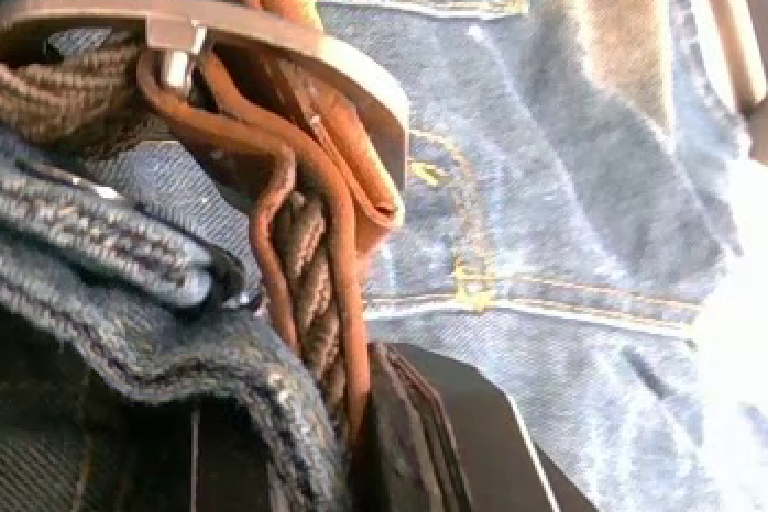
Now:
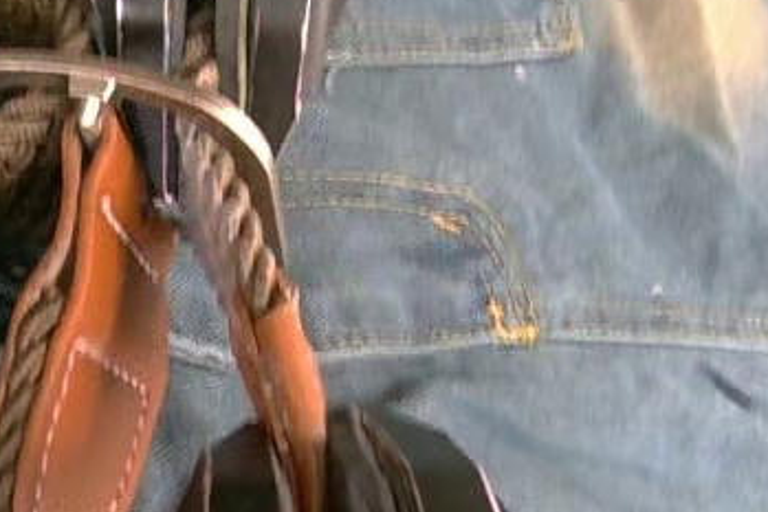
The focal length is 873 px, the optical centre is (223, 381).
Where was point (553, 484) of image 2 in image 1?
hidden
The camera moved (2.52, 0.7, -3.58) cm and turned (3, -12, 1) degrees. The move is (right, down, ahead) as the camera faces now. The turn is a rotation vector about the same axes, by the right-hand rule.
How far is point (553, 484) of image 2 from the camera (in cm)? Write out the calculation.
Match in image 1: hidden, so can't triangulate
Depth by eye ≈ 21.9 cm
